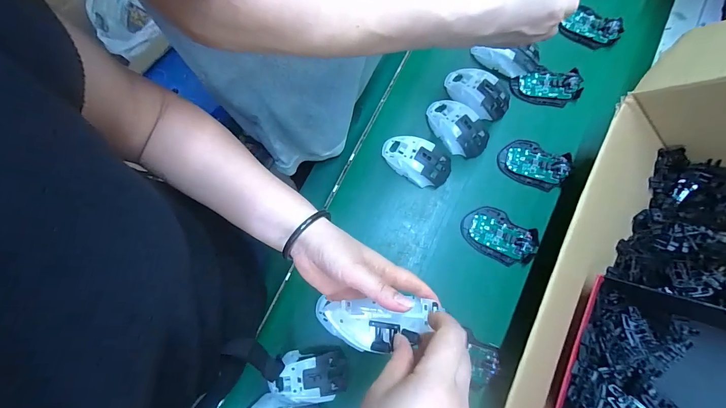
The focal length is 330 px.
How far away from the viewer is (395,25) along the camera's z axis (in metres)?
0.271

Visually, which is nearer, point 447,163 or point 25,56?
point 25,56

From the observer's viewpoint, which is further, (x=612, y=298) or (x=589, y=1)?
(x=589, y=1)

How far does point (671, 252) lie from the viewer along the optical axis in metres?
0.443

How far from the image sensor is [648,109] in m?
0.443

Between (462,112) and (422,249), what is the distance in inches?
9.26

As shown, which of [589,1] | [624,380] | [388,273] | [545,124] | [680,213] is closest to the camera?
[388,273]

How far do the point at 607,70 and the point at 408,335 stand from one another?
0.608m

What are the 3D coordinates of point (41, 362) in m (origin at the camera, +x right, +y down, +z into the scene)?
(-0.178, 0.088, 0.182)

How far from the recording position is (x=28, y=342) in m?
0.180

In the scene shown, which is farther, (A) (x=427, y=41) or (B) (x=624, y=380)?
(B) (x=624, y=380)

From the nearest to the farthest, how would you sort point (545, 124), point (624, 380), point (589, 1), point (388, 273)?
1. point (388, 273)
2. point (624, 380)
3. point (545, 124)
4. point (589, 1)

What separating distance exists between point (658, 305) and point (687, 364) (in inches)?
2.57

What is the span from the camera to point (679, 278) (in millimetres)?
433

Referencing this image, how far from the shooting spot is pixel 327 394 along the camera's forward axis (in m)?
0.458

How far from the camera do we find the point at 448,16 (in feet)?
0.941

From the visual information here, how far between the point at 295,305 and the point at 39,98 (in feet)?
1.362

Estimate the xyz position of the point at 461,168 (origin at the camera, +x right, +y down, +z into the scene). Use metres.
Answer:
(0.166, -0.059, 0.554)

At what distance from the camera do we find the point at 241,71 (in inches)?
14.17

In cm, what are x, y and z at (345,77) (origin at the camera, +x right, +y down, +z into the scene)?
(-2.1, -16.0, 41.5)

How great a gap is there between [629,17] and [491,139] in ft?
1.197

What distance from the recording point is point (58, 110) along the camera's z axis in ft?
0.575

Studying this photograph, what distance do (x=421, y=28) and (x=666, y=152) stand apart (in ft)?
1.485
